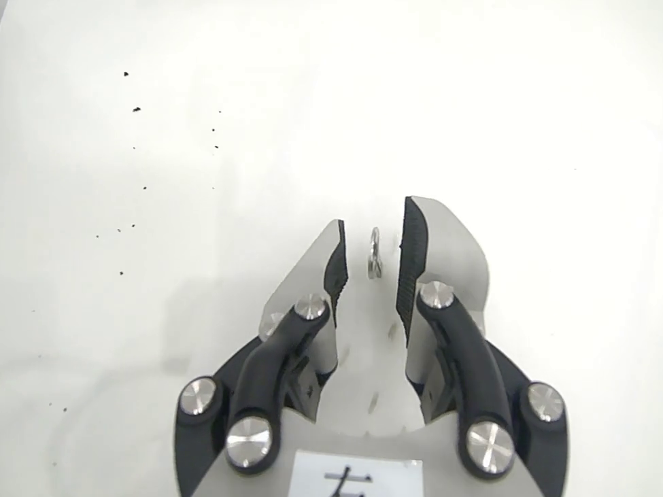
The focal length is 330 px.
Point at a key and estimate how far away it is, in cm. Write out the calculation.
Position in the image: (373, 260)
Edge pixels: (375, 227), (375, 278)
Span in the image = 278 - 227 = 51 px
True span: about 2.3 cm
Depth = focal length * true span / span in the image = 330 * 2.3 / 51 = 14.9 cm
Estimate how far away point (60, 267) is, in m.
0.137
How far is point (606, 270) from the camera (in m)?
0.152
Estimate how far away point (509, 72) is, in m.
0.174
